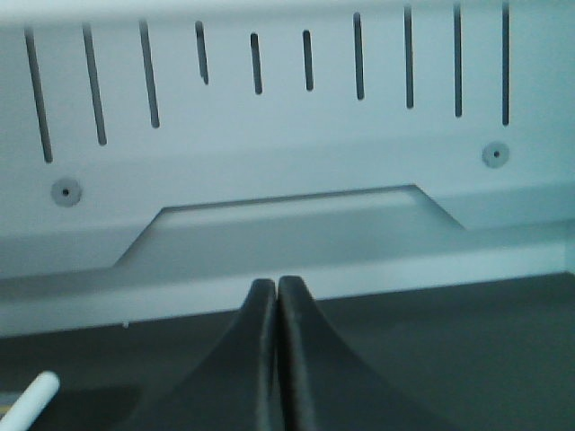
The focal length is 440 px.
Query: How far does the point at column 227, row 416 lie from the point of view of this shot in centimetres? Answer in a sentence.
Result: I'd estimate 6.0 centimetres.
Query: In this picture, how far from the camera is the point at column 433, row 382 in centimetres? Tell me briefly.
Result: Depth: 63.7 centimetres.
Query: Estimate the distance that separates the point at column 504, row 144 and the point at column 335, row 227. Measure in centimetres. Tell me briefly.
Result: Roughly 38.3 centimetres.
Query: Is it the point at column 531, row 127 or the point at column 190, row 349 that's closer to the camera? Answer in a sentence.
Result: The point at column 190, row 349 sits closer.
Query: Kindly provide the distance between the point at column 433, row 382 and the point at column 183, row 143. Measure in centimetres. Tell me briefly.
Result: Best guess: 58.2 centimetres.
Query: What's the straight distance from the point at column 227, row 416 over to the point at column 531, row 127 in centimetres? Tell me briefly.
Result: Straight line: 101.6 centimetres.
